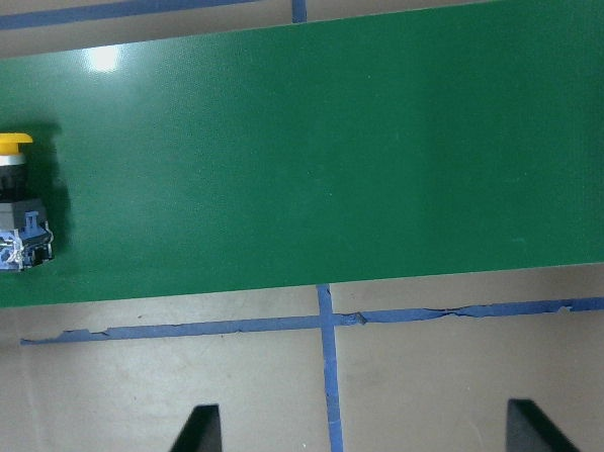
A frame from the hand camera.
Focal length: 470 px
[request] The yellow-capped button at pixel column 10, row 141 — how much sideways and how much up or down to line up in centimetres? Positive means right and down.
[reply] [-19, -11]
[request] What's the distance from my viewpoint to the yellow-capped button at pixel column 10, row 141 in centimetres?
[reply] 27
